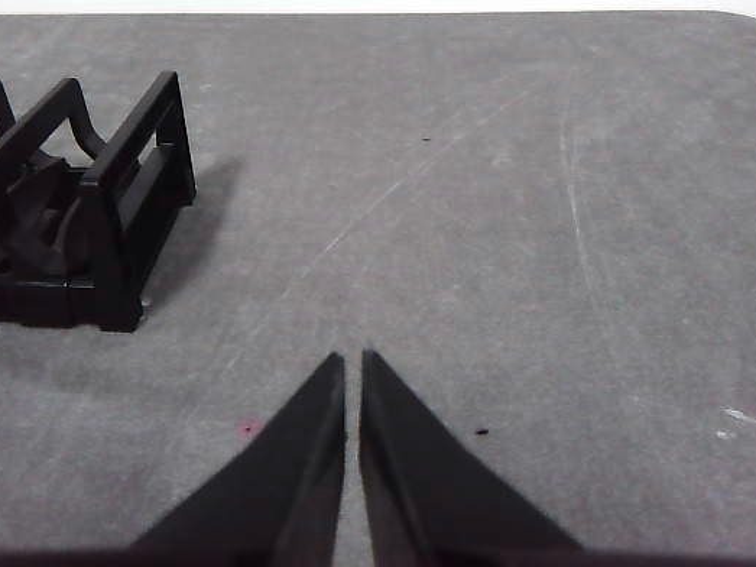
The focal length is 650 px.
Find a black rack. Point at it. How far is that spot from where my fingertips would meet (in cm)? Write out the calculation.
Where the fingertips would meet: pixel (355, 374), depth ≈ 12.3 cm
Black rack: pixel (18, 235), depth ≈ 28.4 cm
Forward = object depth − fingertip depth = 28.4 − 12.3 = 16.1 cm
Right of the fingertips ≈ -14.5 cm
Down from the fingertips ≈ -2.2 cm
Straight-line distance = √(forward² + right² + down²) = √(16.1² + (-14.5)² + (-2.2)²) = 21.8 cm
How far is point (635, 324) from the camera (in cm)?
29.9
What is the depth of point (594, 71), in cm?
55.2
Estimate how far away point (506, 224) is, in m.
0.365
